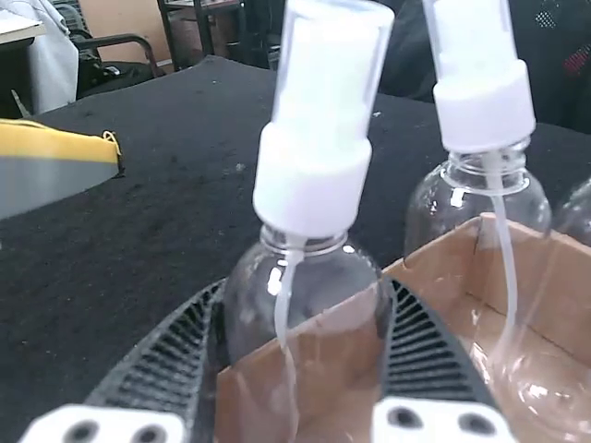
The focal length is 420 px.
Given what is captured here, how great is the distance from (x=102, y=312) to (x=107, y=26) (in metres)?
2.04

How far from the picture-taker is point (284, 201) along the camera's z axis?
0.09 meters

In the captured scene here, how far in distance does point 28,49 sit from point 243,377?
55.34 inches

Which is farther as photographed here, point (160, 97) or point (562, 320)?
point (160, 97)

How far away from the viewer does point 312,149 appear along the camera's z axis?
81 millimetres

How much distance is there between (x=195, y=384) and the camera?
0.282ft

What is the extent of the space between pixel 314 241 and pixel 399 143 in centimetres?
27.9

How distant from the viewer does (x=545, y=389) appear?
0.17 metres

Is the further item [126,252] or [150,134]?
[150,134]

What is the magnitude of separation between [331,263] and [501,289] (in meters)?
0.12

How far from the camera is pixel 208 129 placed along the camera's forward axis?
1.314ft

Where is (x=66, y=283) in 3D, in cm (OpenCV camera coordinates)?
(-13.2, 3.9, 25.0)

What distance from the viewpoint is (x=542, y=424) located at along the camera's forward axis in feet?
0.53

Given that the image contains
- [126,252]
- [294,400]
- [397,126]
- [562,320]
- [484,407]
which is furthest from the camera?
[397,126]

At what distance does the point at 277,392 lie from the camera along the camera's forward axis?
113 millimetres

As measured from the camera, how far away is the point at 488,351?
0.616 ft

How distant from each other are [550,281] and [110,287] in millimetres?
222

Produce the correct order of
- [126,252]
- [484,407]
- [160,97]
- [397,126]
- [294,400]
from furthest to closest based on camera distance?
[160,97], [397,126], [126,252], [294,400], [484,407]

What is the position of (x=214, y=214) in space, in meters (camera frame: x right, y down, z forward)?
(-0.052, -0.002, 0.292)

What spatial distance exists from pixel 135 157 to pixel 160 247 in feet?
0.44

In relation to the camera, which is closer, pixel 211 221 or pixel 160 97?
pixel 211 221

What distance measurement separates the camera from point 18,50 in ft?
3.85

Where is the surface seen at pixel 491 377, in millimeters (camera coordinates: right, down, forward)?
(86, 68, 179)
